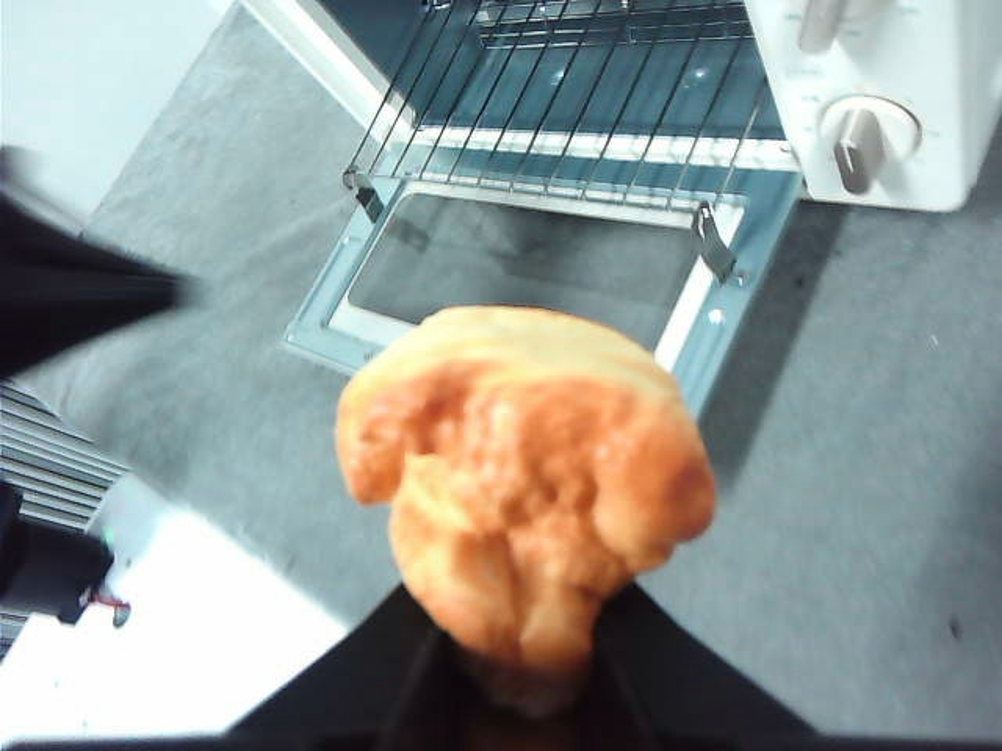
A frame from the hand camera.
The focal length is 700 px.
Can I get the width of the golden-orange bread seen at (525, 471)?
Approximately 1.6 inches
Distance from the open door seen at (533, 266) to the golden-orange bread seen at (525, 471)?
Approximately 14.7 inches
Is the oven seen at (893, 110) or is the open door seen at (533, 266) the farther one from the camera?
The open door
